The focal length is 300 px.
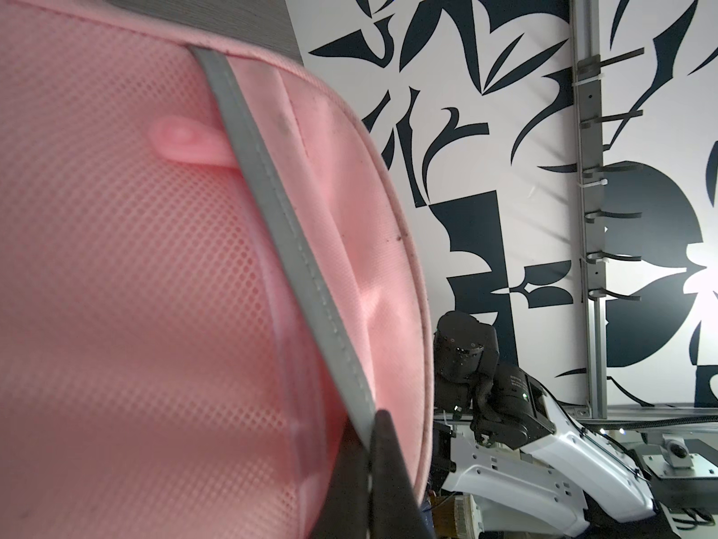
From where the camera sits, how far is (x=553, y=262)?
61.2cm

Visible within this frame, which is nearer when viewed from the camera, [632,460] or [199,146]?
[199,146]

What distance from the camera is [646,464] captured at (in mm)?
385

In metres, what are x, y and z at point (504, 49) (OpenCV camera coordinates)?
(0.246, -0.350, 0.496)

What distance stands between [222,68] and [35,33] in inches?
1.46

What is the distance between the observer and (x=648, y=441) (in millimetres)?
406

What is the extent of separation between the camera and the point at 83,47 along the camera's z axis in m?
0.07

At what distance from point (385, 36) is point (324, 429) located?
0.63 m

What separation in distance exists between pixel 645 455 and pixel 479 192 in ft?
1.46

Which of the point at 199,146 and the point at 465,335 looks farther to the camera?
the point at 465,335

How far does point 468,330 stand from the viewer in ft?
1.04

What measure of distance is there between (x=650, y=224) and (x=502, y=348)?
366 millimetres

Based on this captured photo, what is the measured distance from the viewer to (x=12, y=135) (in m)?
0.06

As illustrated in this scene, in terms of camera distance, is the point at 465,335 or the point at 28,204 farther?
the point at 465,335

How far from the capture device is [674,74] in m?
0.45

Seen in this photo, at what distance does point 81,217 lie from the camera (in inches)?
2.58

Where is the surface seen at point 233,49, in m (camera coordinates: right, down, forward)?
(-0.035, -0.057, 0.082)

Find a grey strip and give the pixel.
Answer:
(288, 243)
